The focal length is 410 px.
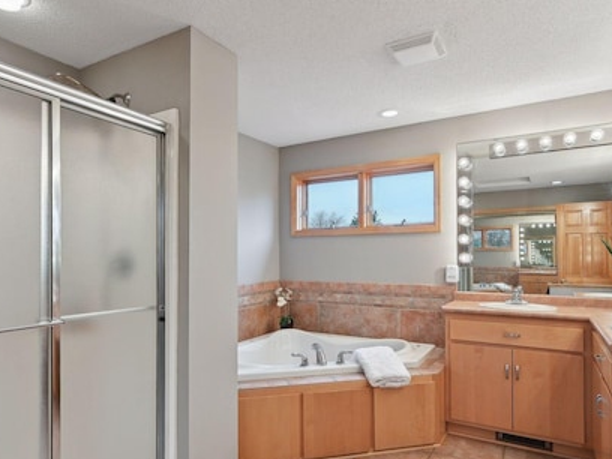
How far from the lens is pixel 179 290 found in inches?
76.5

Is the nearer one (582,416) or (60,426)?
(60,426)

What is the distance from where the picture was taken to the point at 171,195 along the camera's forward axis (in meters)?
1.97

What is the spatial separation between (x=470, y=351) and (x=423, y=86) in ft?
5.86

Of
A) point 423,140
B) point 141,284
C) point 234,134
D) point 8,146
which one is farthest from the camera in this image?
point 423,140

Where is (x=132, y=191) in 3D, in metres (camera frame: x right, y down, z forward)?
(-0.80, -0.17, 1.85)

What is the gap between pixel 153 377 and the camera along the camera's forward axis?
6.16 feet

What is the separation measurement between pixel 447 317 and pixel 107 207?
226 cm

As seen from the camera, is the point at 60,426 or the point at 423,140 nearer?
the point at 60,426

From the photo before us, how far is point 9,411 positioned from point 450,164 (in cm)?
322

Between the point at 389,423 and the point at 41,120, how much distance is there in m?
2.48

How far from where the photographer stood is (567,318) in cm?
248

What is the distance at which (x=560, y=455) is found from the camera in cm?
251

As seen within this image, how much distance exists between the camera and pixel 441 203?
11.2 feet

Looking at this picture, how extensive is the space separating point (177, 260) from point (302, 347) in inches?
78.9

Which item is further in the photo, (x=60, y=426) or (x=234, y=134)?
(x=234, y=134)

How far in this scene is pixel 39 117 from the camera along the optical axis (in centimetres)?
151

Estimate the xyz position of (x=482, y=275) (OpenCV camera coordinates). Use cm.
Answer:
(138, 37, 325)

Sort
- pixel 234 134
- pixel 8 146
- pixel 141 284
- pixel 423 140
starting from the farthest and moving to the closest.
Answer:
1. pixel 423 140
2. pixel 234 134
3. pixel 141 284
4. pixel 8 146

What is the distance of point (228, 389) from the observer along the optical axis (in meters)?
2.12

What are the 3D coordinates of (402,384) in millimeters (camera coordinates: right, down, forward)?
(613, 997, 2555)

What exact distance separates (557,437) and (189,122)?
9.18 ft

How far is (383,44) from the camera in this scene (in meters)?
2.23
